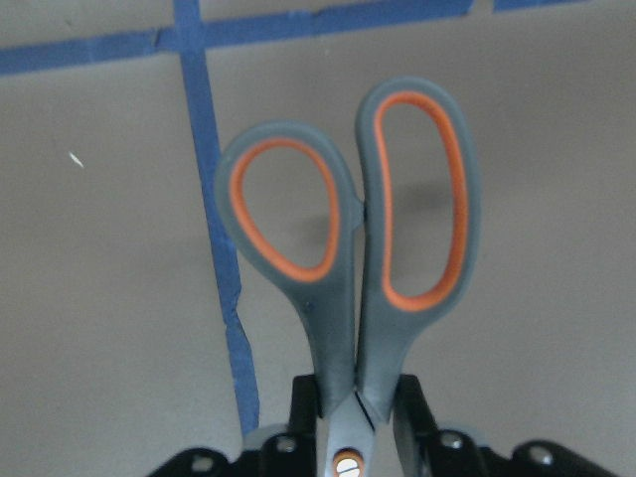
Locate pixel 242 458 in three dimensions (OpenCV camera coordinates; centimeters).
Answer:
(-2.0, 5.6, 11.6)

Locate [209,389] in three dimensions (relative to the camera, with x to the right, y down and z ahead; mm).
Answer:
(-50, 67, 202)

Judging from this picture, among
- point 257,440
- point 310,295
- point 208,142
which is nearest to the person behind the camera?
point 310,295

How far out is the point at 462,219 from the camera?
0.188 meters

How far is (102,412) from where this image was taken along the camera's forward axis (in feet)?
0.663

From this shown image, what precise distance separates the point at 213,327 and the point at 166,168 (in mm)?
70

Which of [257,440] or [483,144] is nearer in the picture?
[257,440]

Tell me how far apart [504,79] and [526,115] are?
1.7 centimetres

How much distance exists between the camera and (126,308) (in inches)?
7.68

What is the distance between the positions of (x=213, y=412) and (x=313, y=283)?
0.102 m

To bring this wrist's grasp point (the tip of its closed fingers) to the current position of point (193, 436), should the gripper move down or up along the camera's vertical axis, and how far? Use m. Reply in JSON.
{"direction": "down", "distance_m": 0.030}

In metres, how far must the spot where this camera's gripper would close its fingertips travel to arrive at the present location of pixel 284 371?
0.050

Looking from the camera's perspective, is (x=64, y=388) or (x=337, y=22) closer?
(x=337, y=22)

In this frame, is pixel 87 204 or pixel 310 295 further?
pixel 87 204

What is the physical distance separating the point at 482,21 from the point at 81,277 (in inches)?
7.63

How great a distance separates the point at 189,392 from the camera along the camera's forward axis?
7.93 inches

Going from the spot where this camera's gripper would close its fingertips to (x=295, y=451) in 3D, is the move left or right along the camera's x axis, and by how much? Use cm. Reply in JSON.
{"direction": "left", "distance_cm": 1.8}

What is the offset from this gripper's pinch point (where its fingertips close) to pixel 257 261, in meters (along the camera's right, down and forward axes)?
(-0.037, -0.050, 0.023)

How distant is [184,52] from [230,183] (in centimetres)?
5.4

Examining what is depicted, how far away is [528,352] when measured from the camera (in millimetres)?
203

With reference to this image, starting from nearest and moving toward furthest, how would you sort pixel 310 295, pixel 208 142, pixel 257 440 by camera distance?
pixel 310 295 → pixel 257 440 → pixel 208 142

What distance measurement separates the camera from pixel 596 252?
19.7 centimetres

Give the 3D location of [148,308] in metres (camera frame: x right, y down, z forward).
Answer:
(-0.075, 0.031, 0.195)

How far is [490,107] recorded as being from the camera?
0.186 metres

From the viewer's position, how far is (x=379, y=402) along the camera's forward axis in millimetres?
144

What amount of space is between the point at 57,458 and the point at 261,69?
19.3cm

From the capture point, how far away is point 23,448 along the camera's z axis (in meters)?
0.204
